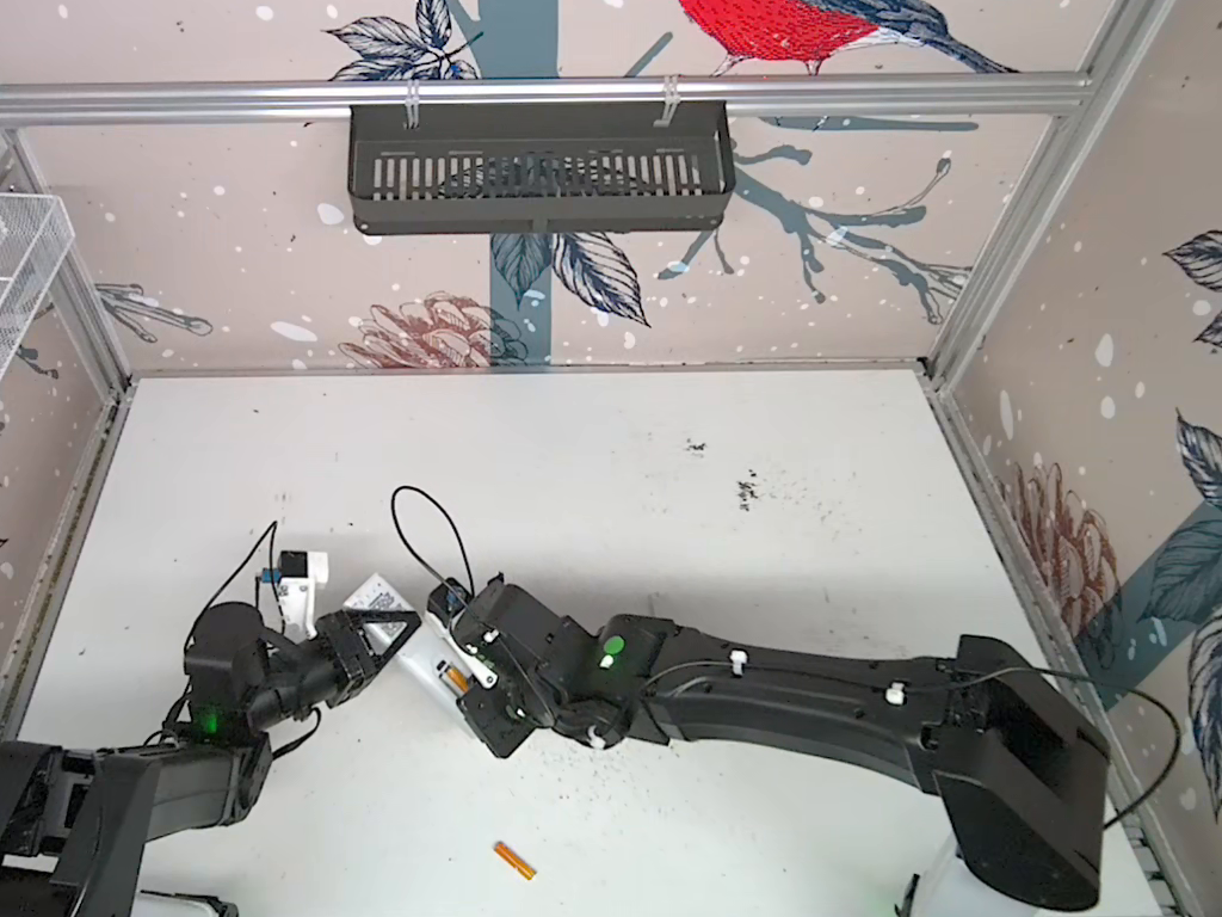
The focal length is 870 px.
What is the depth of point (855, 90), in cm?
94.1
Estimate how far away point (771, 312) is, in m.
1.22
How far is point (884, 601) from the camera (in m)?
1.00
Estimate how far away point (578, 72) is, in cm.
97.8
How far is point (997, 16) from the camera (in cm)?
90.7
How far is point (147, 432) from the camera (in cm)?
120.9
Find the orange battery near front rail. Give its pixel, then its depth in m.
(500, 848), 0.828 m
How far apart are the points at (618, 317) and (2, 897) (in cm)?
100.5
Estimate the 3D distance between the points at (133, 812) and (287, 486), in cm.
66.6
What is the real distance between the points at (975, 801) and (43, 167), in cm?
112.5
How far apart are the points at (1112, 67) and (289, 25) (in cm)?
87.7
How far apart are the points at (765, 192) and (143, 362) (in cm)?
90.2
